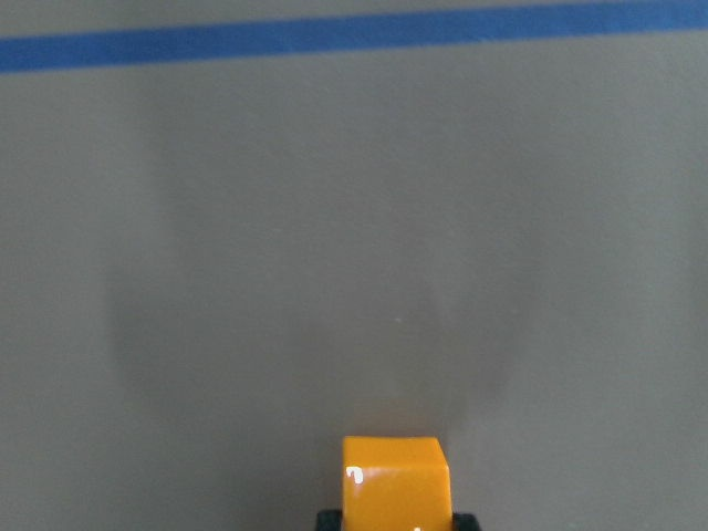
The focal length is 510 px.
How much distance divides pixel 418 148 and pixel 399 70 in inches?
0.97

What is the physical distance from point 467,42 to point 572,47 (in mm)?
34

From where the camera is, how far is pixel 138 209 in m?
0.159

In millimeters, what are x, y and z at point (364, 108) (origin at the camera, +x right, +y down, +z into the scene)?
(3, -48, 159)

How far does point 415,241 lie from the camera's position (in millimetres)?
165

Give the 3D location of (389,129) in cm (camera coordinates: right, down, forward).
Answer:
(1.1, -4.2, 16.1)

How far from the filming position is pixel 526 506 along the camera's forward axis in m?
0.177

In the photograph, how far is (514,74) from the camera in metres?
0.161

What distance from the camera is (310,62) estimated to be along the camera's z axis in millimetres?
157

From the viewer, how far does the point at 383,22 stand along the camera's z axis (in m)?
0.157

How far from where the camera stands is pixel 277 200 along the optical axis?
0.161 meters

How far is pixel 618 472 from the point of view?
178 millimetres

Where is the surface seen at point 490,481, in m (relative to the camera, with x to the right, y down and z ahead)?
(0.046, 0.075, 0.176)

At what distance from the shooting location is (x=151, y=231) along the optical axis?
0.525 feet

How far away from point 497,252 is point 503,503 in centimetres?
8.7

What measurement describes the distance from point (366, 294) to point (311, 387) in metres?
0.036

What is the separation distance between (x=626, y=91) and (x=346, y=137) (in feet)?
0.298

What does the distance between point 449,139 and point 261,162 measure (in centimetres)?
6.0
